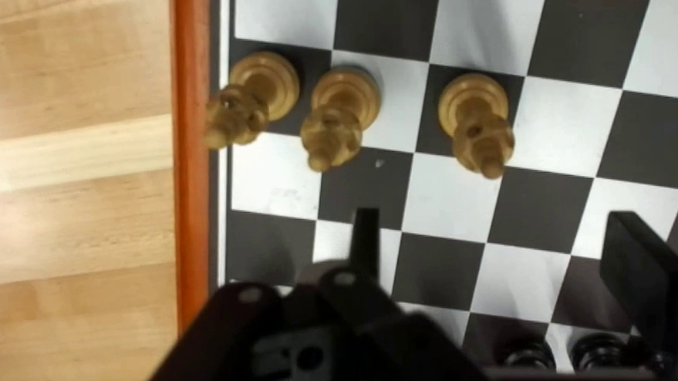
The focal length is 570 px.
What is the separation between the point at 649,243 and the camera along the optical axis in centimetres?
13.4

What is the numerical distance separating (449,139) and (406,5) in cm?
5.9

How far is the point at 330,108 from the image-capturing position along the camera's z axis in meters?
0.206

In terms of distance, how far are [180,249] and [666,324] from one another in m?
0.226

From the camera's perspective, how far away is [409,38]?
0.224m

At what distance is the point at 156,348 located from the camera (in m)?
0.339

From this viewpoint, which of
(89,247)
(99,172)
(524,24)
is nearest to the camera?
(524,24)

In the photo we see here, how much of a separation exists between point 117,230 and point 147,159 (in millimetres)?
47

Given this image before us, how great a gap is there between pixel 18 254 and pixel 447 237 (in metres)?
0.231

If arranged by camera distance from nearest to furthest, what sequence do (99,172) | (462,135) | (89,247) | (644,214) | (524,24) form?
(462,135), (524,24), (644,214), (99,172), (89,247)

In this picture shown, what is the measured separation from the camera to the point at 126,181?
0.964ft

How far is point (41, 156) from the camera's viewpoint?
295 millimetres

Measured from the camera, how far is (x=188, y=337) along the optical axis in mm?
103

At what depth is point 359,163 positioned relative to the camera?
25.1 centimetres

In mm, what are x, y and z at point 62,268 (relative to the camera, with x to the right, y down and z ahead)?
(-148, 42, 323)

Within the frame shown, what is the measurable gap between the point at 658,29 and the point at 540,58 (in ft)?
0.150

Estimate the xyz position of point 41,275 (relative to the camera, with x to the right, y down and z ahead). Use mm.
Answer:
(-161, 46, 328)

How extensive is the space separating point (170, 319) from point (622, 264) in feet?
0.833

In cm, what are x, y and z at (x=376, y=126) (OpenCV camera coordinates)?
(1.6, -2.8, 24.2)

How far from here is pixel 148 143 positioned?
28.3 centimetres

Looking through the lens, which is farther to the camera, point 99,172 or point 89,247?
point 89,247

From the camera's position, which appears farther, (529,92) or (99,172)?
(99,172)

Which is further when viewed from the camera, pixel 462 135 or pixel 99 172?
pixel 99 172
